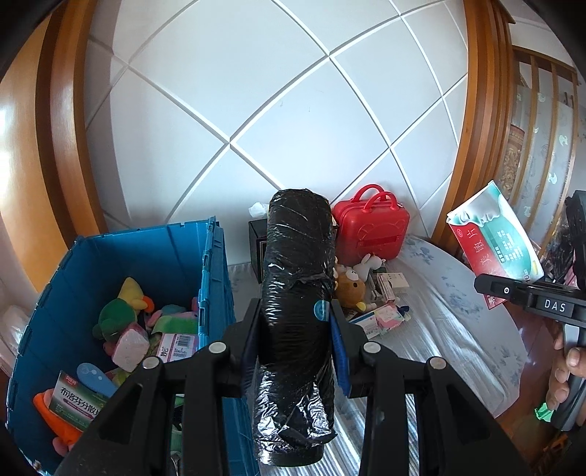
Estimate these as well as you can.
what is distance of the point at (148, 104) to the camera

about 43.0 centimeters

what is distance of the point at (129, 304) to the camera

about 43.6 centimeters

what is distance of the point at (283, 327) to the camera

about 10.0 centimeters

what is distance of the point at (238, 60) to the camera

about 44.6 centimeters

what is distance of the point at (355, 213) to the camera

about 70.4 centimeters

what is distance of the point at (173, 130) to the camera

about 50.5 centimeters

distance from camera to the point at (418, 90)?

about 63.6 centimeters

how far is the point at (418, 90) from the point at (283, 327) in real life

about 100.6 centimeters

